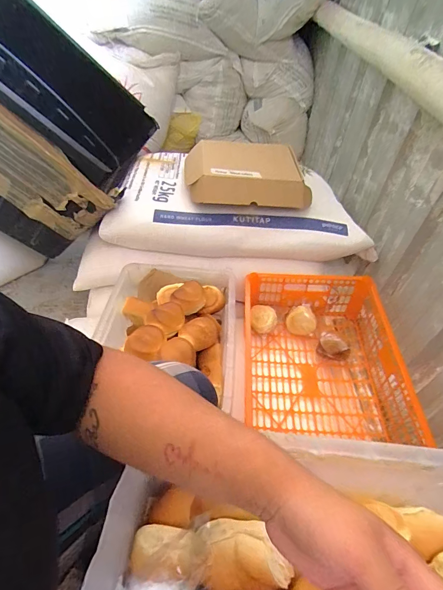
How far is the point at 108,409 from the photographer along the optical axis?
0.841ft

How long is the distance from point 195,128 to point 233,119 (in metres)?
0.18

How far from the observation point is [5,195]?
77.4cm

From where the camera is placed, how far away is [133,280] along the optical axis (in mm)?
876

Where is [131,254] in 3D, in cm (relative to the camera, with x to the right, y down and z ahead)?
(-24.7, -11.3, 89.7)

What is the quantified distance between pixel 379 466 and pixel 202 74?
61.90 inches

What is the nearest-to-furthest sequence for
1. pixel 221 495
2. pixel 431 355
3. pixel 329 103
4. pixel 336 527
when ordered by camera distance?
pixel 336 527
pixel 221 495
pixel 431 355
pixel 329 103

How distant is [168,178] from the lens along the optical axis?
3.077 ft

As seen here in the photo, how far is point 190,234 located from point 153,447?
2.155 ft

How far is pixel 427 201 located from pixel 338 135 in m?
0.62

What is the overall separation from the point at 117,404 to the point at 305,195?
0.74 meters

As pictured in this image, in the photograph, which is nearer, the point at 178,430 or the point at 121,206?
the point at 178,430

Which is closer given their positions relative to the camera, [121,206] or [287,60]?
[121,206]

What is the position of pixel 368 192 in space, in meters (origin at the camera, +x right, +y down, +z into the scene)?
(0.431, -0.299, 0.954)

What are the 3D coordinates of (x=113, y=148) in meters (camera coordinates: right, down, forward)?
(-0.375, -0.509, 1.133)

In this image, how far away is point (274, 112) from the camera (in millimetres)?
1450

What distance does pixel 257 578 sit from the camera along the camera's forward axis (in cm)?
27.0

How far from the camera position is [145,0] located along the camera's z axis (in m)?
1.27

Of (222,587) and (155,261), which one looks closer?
(222,587)

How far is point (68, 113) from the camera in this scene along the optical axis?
1.03 metres

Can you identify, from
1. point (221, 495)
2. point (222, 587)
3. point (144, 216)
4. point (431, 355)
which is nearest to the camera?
point (221, 495)

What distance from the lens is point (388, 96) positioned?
85.8 centimetres

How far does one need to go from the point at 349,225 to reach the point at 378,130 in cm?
30.0
